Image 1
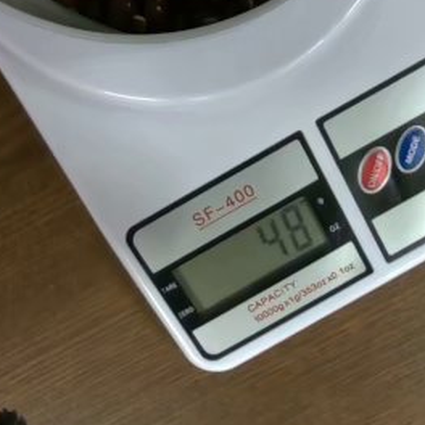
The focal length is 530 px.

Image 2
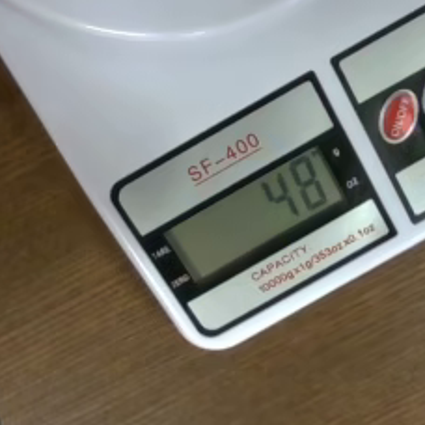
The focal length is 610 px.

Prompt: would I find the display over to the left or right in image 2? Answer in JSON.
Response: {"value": "right"}

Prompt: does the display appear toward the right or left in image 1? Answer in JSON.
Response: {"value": "right"}

